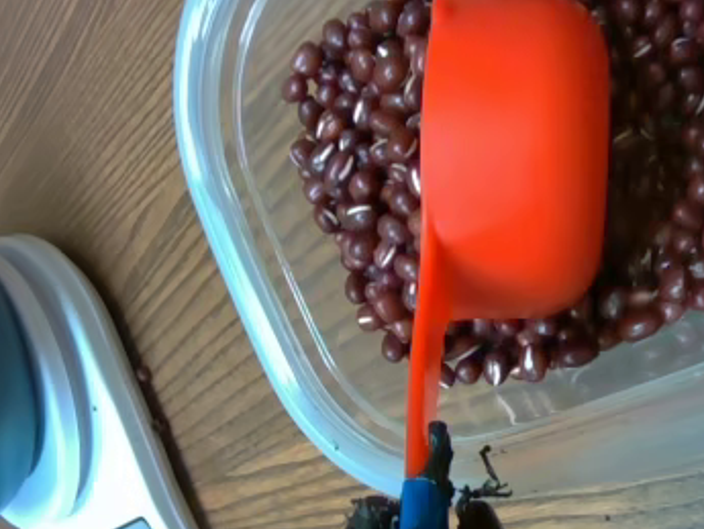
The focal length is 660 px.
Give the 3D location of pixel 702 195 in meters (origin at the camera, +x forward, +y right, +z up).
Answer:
(0.123, 0.069, 0.014)

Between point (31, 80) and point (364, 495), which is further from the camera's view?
point (31, 80)

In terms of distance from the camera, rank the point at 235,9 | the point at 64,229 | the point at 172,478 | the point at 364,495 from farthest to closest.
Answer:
the point at 64,229, the point at 172,478, the point at 364,495, the point at 235,9

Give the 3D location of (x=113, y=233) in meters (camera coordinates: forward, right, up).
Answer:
(0.326, -0.108, 0.014)

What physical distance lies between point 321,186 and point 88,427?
219mm

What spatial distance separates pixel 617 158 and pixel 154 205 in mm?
218

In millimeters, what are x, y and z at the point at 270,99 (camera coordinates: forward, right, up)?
(150, -17, 36)

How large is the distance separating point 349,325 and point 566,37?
0.072 meters

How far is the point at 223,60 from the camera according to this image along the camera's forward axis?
0.141 metres

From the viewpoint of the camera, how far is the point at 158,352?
0.314 meters

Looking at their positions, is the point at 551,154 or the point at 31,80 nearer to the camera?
the point at 551,154

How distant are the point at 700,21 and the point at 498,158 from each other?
0.055 m

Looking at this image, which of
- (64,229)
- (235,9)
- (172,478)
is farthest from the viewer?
(64,229)

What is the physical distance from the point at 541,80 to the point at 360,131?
0.051 metres

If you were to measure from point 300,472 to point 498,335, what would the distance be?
14.3 cm

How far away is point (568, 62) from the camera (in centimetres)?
10.4

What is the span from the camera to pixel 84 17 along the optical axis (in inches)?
12.44

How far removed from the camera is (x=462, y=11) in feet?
0.362

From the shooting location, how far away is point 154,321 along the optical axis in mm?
313

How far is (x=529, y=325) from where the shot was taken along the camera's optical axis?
13.8 cm

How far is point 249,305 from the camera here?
0.457 feet

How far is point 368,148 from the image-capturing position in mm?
144

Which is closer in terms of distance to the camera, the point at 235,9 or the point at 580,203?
the point at 580,203
